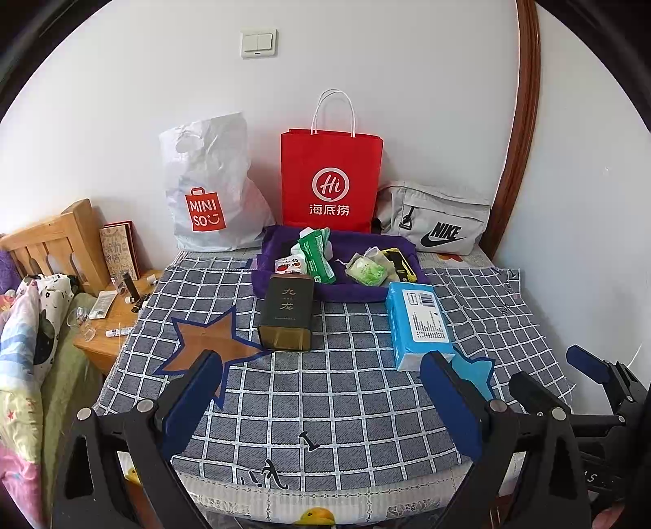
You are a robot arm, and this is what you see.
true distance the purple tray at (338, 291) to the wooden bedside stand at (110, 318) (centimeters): 72.3
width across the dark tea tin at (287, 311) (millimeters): 78
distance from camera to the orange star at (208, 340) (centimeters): 38.4
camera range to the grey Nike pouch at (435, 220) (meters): 0.590
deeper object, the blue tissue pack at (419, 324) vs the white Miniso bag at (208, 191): white Miniso bag
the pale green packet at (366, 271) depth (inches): 19.8
